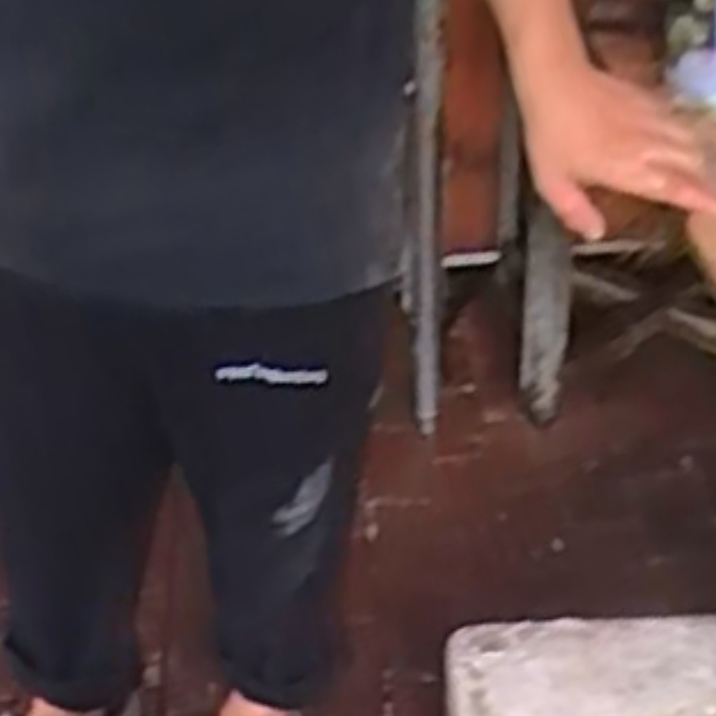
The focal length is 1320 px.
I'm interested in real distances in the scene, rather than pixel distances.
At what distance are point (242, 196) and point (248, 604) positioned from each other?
1.440 feet

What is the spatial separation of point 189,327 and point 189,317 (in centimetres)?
1.1

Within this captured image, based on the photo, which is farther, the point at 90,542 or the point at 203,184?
the point at 90,542

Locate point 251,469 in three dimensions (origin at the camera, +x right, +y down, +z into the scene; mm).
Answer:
(-95, 98, 1163)

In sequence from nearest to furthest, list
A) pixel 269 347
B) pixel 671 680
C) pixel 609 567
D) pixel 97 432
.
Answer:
pixel 269 347
pixel 97 432
pixel 671 680
pixel 609 567

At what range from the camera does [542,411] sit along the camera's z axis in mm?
2198

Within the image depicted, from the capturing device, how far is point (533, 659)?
1453 mm

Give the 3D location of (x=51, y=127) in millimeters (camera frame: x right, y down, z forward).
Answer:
(-228, -169, 1007)

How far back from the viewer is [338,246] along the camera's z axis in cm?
111.1

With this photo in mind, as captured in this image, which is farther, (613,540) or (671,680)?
(613,540)

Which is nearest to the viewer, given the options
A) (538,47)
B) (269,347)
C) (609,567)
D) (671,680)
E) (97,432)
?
(538,47)

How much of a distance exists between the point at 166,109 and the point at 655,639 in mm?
831

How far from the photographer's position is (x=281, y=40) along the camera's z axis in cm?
94.9

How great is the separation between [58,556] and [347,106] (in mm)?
632

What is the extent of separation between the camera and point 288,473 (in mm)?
1168

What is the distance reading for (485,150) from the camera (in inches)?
95.93

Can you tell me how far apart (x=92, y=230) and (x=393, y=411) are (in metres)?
1.186

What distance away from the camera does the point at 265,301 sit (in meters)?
1.115

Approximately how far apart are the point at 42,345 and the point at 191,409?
145 mm

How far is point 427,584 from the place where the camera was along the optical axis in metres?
1.962

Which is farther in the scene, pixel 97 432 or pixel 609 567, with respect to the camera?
pixel 609 567

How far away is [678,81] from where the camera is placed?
1.168m

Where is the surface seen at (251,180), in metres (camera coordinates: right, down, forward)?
(-0.083, -0.134, 1.042)
